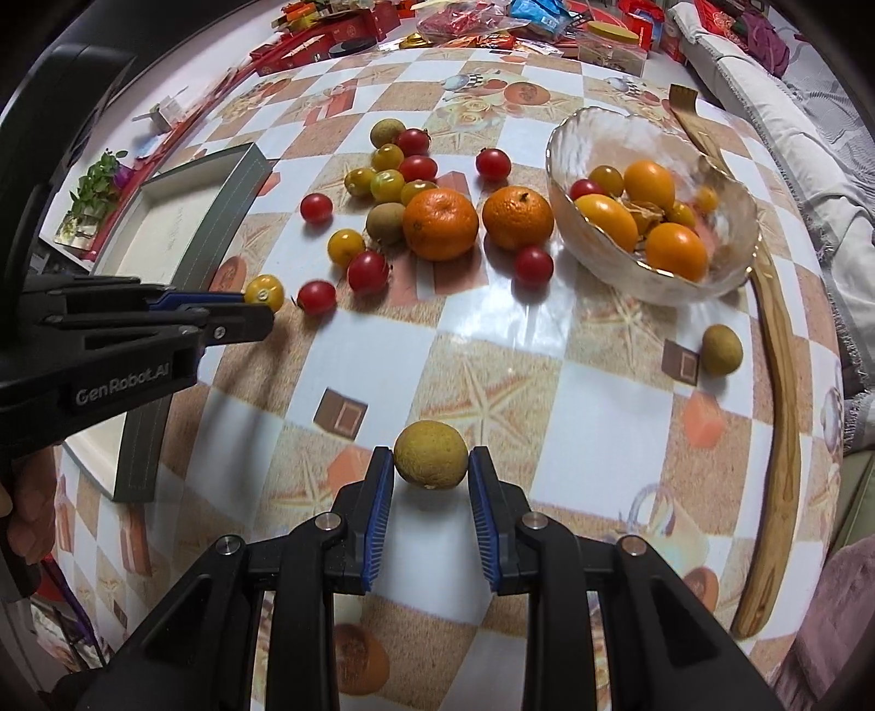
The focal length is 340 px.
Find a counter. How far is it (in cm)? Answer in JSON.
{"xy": [547, 384], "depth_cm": 15.1}
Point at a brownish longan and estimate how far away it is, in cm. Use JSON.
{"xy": [430, 455], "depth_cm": 11.6}
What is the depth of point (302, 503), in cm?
15.3
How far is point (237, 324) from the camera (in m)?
0.130
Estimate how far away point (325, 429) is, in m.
0.162
